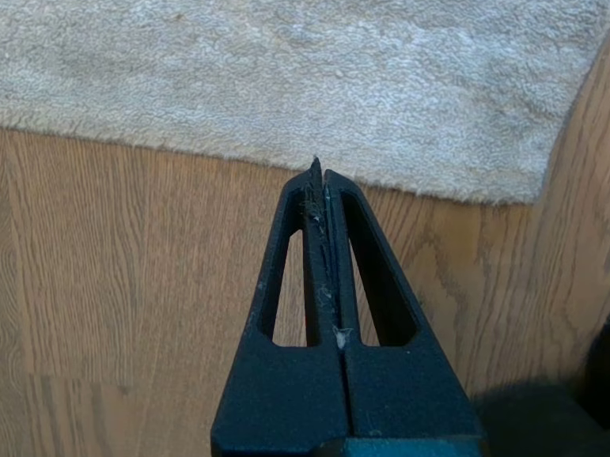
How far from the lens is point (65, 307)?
52.7 cm

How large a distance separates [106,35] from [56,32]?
0.041m

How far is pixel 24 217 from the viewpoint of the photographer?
0.483 metres

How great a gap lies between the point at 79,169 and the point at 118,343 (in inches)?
7.80

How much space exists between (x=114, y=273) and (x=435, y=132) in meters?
0.335

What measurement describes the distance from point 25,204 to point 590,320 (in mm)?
577

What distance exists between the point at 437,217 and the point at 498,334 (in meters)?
0.155

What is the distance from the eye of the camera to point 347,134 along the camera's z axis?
43.5cm

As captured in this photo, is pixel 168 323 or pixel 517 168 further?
pixel 168 323

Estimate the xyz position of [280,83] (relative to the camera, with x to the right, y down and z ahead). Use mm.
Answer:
(-21, -121, 426)

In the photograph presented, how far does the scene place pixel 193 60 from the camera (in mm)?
416

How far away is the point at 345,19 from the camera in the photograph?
40.6 centimetres

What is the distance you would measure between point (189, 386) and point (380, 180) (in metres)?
0.318

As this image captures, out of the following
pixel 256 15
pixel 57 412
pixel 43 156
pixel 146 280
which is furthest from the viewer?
pixel 57 412

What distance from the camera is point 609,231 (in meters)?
0.502

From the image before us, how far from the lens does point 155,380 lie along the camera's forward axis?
1.865ft

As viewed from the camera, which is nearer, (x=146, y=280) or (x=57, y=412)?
(x=146, y=280)

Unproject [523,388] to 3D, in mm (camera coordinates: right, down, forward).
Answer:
(238, 176, 580)

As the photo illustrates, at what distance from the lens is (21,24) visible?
40.0 centimetres

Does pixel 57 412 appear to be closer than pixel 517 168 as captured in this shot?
No

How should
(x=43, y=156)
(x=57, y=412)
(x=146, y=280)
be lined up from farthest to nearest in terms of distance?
(x=57, y=412) → (x=146, y=280) → (x=43, y=156)

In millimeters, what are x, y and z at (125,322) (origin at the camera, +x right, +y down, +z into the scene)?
(-190, 99, 535)

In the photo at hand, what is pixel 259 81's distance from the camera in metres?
0.425
